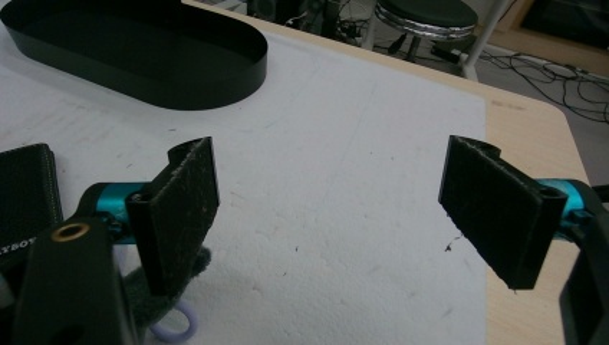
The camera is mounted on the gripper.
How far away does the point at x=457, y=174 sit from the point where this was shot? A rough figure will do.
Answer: 10 cm
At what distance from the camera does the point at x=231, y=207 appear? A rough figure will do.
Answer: 22 cm
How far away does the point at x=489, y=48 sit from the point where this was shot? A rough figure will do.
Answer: 219 cm
